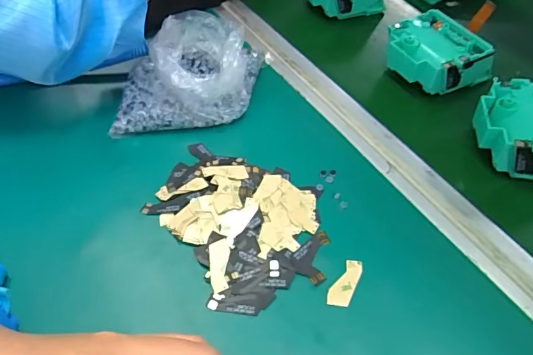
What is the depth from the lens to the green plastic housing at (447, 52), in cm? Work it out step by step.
Opposite edges: (386, 52), (494, 52)
Actual size across the view ≈ 10.0 cm
Size in the image = 494 - 386 = 108 px
Focal length ≈ 440 px
Distance from the camera = focal length × actual size / size in the image = 440 × 10.0 / 108 = 40.7 cm
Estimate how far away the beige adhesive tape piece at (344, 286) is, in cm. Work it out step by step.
Opposite edges: (354, 260), (335, 306)
Actual size across the view ≈ 3.4 cm
Size in the image = √((354 - 335)² + (306 - 260)²) = 50 px
Distance from the camera = focal length × actual size / size in the image = 440 × 3.4 / 50 = 29.9 cm
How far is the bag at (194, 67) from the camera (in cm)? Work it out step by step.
Opposite edges: (110, 135), (261, 58)
Actual size across the view ≈ 16.1 cm
Size in the image = √((261 - 110)² + (135 - 58)²) = 169 px
Distance from the camera = focal length × actual size / size in the image = 440 × 16.1 / 169 = 41.9 cm
